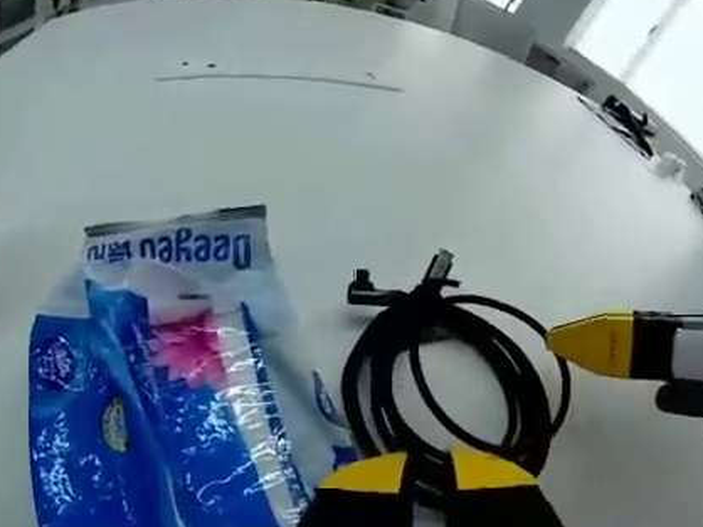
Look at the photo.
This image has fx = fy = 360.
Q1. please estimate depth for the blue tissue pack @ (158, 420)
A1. About 9.3 centimeters.

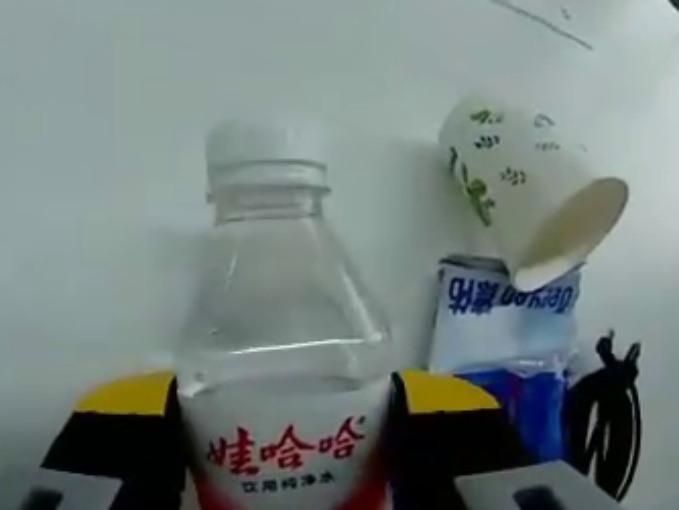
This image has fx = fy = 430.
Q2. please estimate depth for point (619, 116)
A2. About 35.7 centimeters.

